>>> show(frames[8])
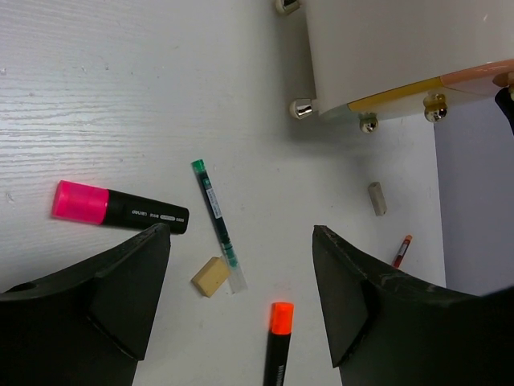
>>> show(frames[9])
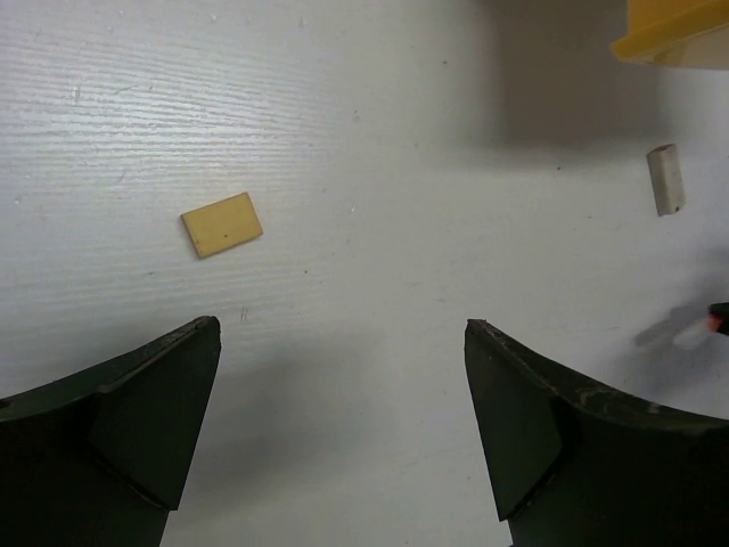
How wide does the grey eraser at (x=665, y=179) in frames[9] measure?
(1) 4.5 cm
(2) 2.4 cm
(2)

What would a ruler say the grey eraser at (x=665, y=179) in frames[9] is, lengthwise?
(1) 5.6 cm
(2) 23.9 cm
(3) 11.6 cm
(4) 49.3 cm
(1)

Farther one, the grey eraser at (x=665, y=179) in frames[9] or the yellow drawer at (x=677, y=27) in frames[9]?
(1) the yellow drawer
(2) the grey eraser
(2)

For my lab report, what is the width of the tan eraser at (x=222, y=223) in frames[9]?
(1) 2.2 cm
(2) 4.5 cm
(1)

